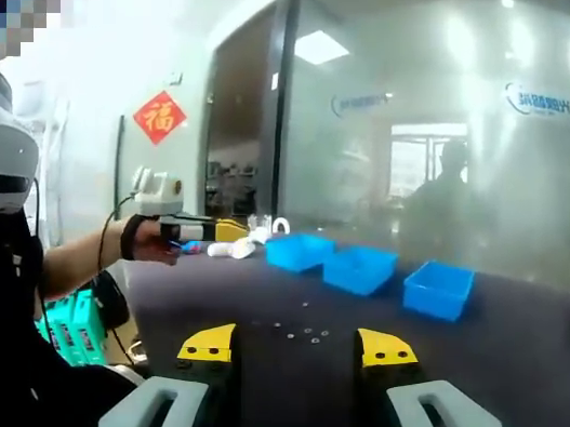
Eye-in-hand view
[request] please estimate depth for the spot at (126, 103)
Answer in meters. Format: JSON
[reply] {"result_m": 1.318}
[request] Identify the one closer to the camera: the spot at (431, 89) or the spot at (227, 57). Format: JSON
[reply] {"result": "spot at (431, 89)"}
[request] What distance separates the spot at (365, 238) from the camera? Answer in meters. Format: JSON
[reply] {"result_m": 0.762}
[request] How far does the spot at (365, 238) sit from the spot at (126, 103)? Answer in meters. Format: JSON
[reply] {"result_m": 1.889}
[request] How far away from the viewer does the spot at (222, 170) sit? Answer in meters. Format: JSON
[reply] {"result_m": 1.650}
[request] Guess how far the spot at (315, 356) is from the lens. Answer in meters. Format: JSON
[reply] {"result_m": 0.237}
